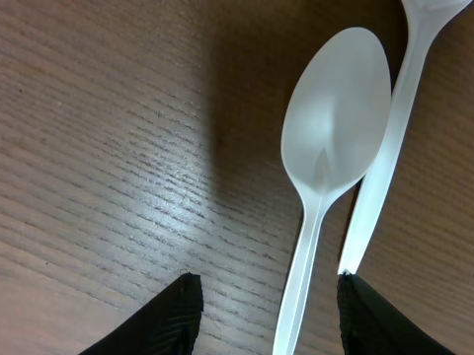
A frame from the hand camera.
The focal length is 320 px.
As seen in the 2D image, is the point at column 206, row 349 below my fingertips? Yes.
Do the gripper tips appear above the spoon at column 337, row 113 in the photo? No.
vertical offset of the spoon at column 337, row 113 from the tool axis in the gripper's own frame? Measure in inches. The TCP, moving up or down in the gripper's frame to center on the spoon at column 337, row 113, needs to go 1.6 in up.
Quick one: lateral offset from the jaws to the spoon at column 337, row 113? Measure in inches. For the spoon at column 337, row 113: 1.1 in to the right.
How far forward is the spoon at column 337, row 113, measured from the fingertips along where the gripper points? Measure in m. 0.047 m along the approach axis.
